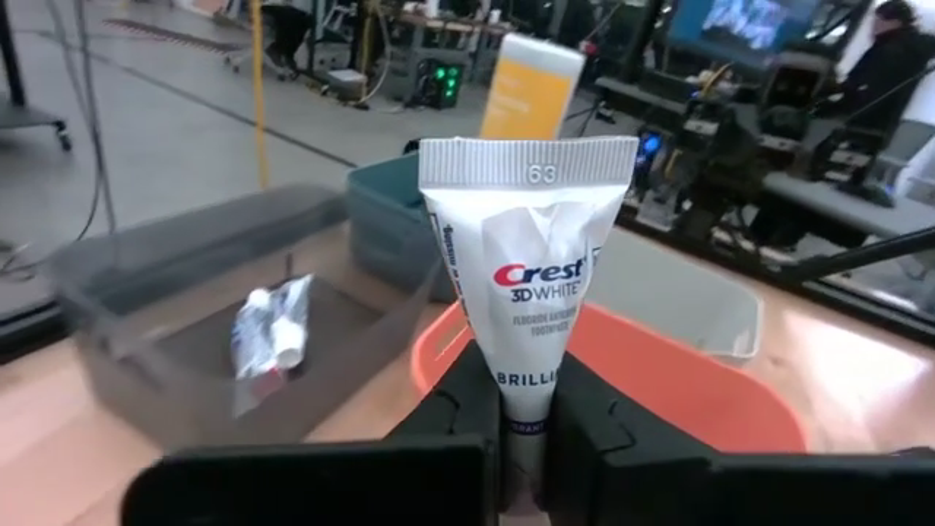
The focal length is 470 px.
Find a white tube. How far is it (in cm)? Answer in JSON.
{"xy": [523, 196], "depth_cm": 7.7}
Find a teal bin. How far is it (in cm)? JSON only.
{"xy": [395, 247], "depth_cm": 38.9}
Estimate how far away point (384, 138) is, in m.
3.548
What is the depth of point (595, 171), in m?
0.078
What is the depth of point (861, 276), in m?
0.709
